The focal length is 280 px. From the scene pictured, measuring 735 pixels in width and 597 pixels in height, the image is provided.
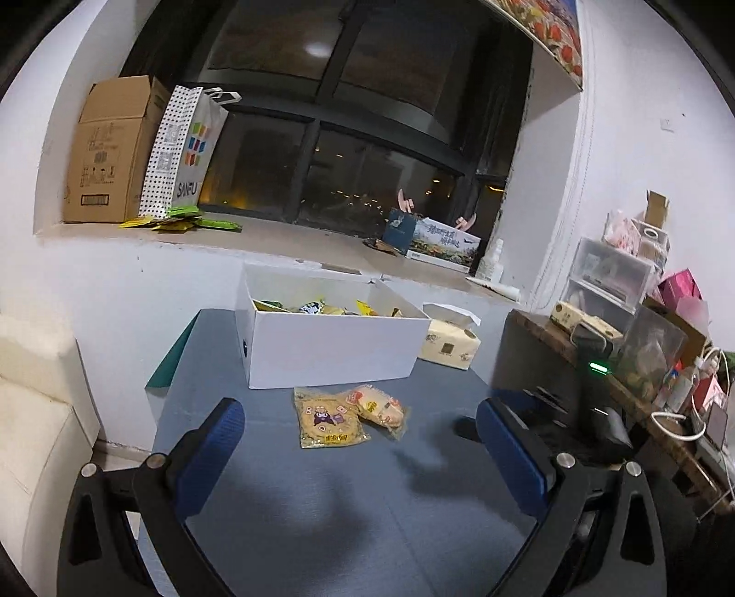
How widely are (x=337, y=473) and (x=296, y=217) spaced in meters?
0.966

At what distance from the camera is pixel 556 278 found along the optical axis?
0.802 meters

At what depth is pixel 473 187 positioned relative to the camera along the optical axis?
1128 mm

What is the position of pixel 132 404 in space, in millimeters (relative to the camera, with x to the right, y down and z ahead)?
(-631, 237, 554)

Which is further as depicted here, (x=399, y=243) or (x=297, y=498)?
(x=399, y=243)

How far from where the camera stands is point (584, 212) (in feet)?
2.309

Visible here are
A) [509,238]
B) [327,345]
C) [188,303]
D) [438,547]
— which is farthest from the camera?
[509,238]

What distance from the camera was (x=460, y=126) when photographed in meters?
1.056

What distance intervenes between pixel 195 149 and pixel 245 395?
0.791 m

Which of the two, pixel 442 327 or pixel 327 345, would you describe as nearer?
pixel 327 345

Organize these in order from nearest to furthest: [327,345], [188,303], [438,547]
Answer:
[438,547]
[327,345]
[188,303]

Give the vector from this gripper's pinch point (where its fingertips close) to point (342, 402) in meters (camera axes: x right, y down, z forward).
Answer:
(-0.027, 0.077, 0.231)

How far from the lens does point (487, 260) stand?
963 mm

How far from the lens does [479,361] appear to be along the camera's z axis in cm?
87.1

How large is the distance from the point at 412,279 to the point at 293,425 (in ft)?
1.509

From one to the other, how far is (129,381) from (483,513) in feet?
2.600

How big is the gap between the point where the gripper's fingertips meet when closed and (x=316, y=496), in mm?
190

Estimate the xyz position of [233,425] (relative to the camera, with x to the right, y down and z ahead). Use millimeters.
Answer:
(-50, 42, 96)

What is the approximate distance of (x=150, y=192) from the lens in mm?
557

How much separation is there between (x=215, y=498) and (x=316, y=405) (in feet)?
0.579

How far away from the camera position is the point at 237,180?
0.903 meters

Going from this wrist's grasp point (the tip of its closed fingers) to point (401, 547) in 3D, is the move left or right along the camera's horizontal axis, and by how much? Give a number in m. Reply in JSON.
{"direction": "right", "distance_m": 0.038}

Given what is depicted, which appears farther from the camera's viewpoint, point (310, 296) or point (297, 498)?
point (310, 296)

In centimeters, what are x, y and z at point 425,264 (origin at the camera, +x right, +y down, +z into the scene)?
(21.9, -18.9, 96.1)

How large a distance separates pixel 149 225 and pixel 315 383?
555 millimetres

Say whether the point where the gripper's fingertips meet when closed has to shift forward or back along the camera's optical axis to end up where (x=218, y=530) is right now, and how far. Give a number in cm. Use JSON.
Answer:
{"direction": "forward", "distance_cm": 4.0}

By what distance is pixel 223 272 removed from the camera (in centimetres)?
50.9
